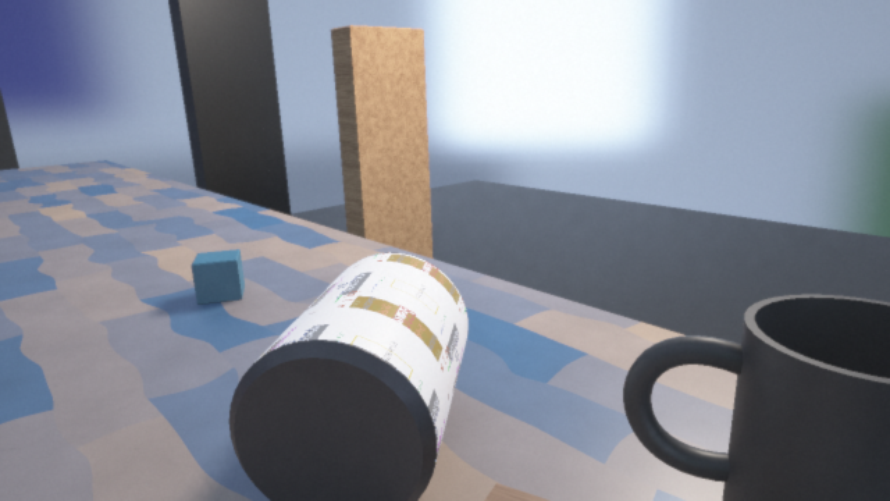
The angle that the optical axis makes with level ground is 16 deg.
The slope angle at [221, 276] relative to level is 90 deg.
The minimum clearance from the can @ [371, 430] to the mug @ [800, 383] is 65 millimeters.
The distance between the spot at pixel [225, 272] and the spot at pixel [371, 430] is 281 millimeters.
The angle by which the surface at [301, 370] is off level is 90 deg.
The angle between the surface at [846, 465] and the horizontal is 90 deg.
